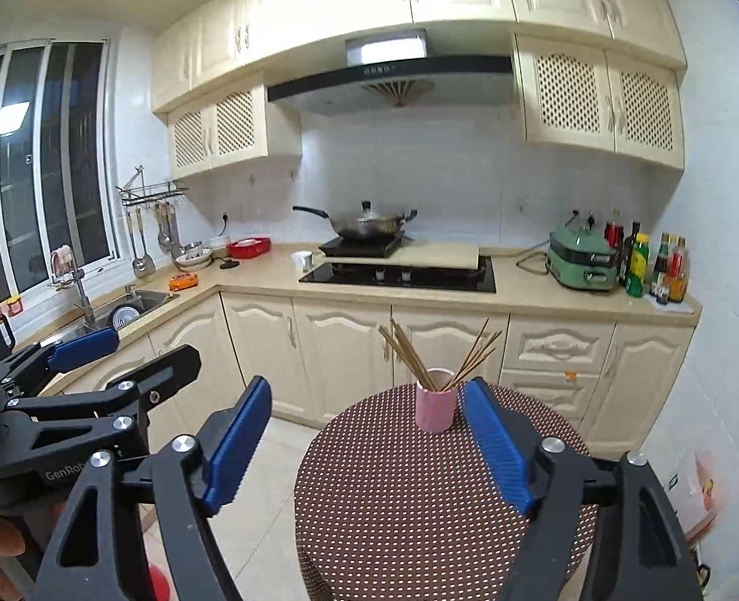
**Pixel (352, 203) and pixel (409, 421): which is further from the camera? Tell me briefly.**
Probably pixel (352, 203).

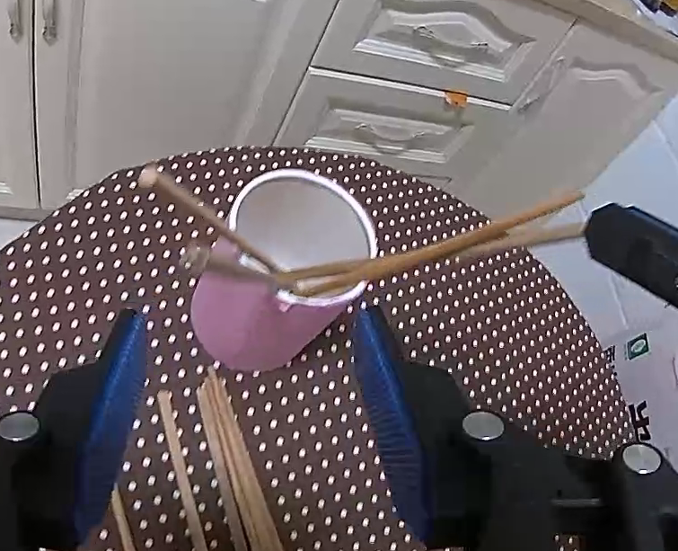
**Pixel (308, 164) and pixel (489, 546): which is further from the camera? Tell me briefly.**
Probably pixel (308, 164).

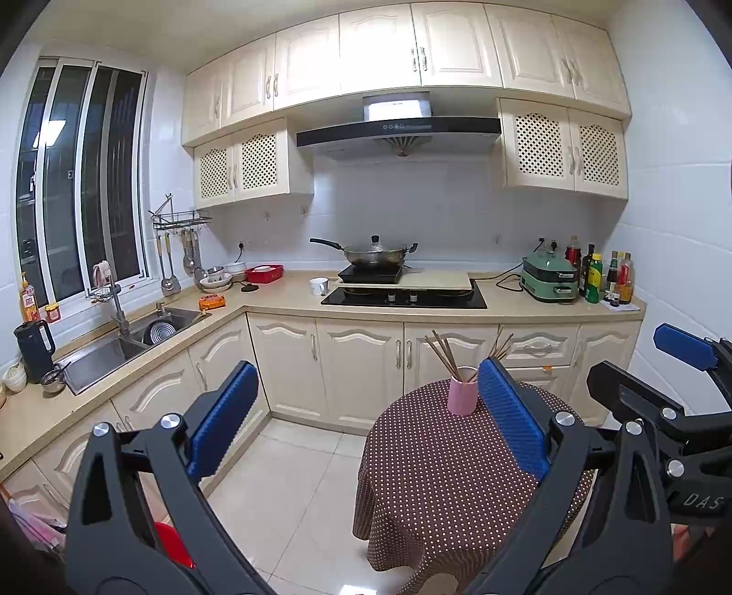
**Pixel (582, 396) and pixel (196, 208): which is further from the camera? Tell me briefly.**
Probably pixel (196, 208).

